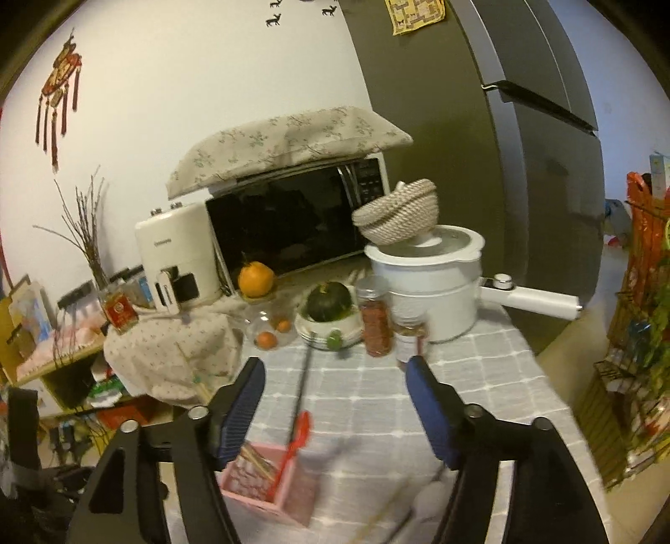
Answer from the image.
With the point at (275, 306) as zero, what's the depth of the point at (454, 212)? Tell me briefly.
That's about 9.2 centimetres.
Guess how far the point at (149, 234) is from the lens. Tell me briefly.
Maybe 53.6 centimetres.
At what distance from the camera does the point at (269, 244) appear? Tell me briefly.
Looks like 59.2 centimetres.
Looking at this photo, what's the depth of the point at (186, 374)? Tell me briefly.
About 61.2 centimetres from the camera.
Estimate the camera's range to the point at (544, 219). Tell me briefly.
Estimated at 44.2 centimetres.
At what distance from the camera does the point at (129, 267) appear? Tell me briefly.
Maybe 75.0 centimetres.
